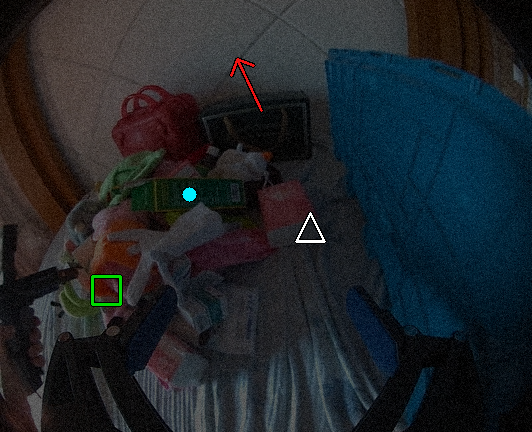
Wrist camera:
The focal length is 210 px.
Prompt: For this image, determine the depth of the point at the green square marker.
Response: roughly 8.6 inches

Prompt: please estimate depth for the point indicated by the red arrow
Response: roughly 18.6 inches

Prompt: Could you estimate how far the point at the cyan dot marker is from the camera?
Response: roughly 11.7 inches

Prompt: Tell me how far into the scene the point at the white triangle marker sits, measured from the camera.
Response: roughly 12.8 inches

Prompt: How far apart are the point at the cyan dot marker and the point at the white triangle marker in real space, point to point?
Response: roughly 7.7 inches

